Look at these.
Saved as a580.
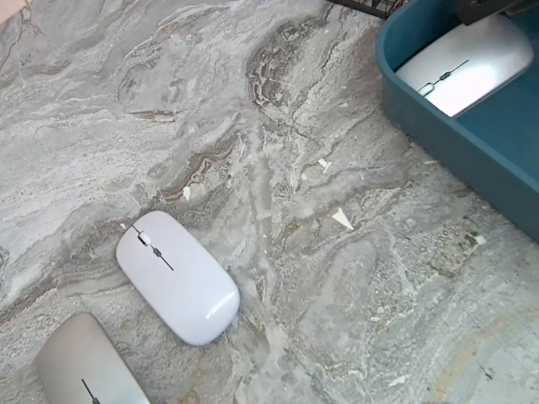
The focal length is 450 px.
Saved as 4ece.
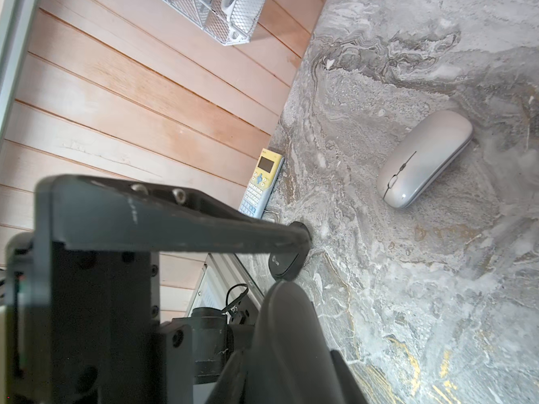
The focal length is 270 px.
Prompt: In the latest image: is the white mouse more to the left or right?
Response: right

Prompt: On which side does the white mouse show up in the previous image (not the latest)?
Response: left

